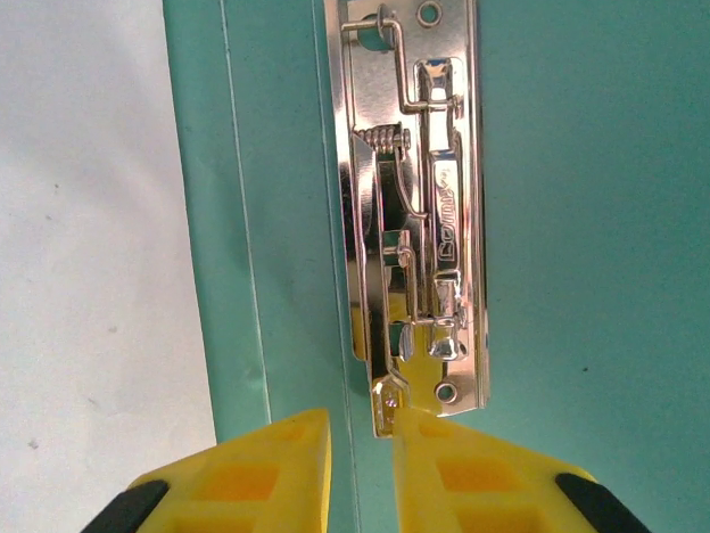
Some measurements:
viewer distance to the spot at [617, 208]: 4 inches
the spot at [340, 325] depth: 4 inches
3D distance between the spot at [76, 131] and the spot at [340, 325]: 3 inches
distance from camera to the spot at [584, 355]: 4 inches
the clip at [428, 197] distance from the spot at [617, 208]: 2 inches
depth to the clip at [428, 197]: 4 inches
